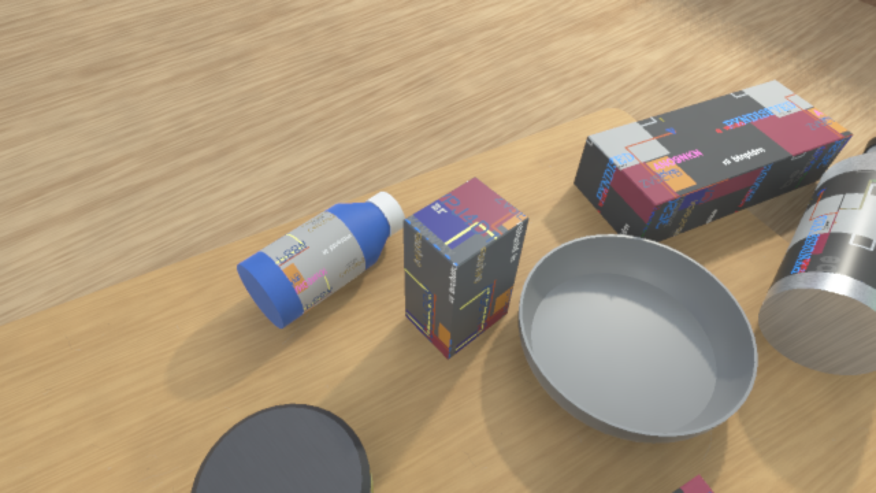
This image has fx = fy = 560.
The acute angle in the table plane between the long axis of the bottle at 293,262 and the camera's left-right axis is 45°.
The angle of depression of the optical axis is 50°.
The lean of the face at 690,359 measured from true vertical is 90°.
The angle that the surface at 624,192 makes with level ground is 90°.
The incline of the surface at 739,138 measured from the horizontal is 0°.
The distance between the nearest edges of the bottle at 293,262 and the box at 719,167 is 6 inches.
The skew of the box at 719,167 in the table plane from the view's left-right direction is 25°.
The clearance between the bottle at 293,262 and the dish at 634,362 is 4 inches.
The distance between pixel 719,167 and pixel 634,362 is 6 inches.
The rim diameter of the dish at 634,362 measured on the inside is 5 inches.
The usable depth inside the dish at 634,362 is 1 inch.
